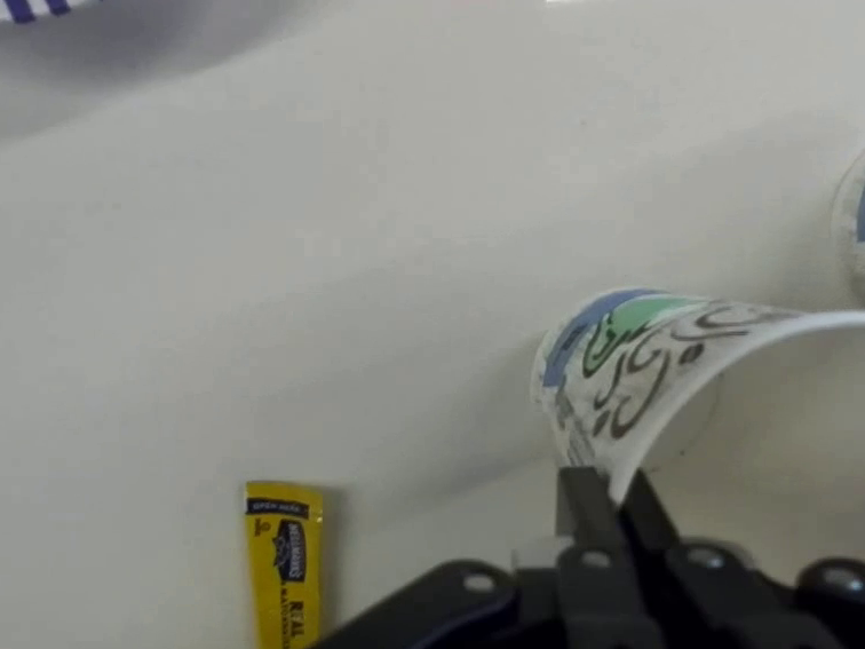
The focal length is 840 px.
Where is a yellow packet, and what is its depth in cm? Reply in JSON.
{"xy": [285, 505], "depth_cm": 29.1}
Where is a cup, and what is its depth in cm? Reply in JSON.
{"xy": [814, 427], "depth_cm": 23.7}
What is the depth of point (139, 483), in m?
0.28
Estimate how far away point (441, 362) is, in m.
0.28
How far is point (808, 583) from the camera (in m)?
0.12
